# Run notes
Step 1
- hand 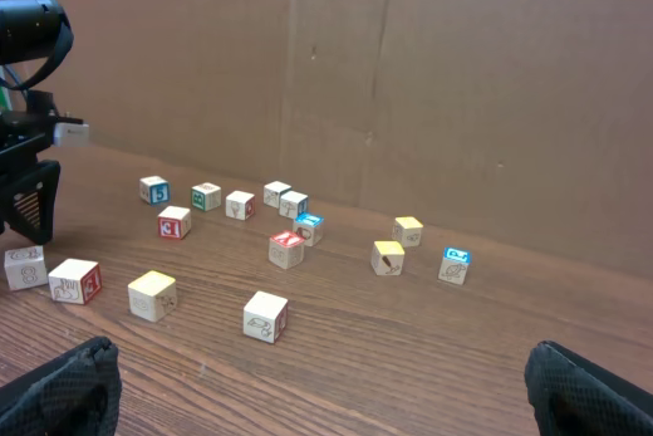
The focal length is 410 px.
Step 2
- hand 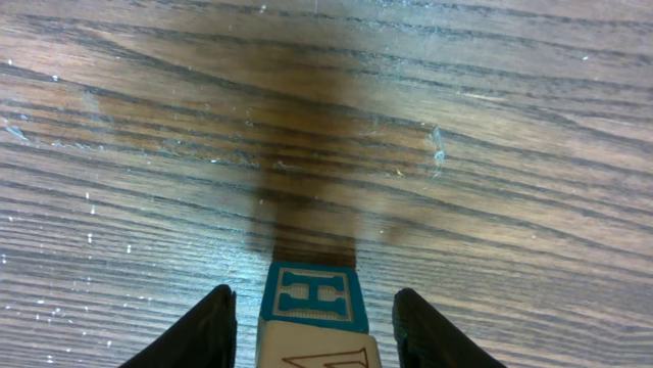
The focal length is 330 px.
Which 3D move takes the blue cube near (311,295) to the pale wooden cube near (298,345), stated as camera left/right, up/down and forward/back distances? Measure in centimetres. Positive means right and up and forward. -0.3, -0.7, -1.7
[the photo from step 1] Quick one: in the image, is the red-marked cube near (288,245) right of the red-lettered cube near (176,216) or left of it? right
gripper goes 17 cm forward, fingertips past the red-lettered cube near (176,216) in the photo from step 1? no
